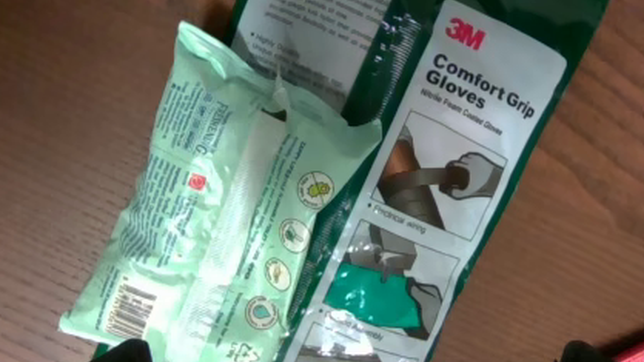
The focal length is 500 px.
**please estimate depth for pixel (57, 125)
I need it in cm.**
about 20.7 cm

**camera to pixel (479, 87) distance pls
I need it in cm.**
about 19.9 cm

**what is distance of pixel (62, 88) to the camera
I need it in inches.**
about 8.1 in

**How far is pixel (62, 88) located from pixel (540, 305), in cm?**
about 22.8 cm

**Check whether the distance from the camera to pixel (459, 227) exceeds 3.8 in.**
yes

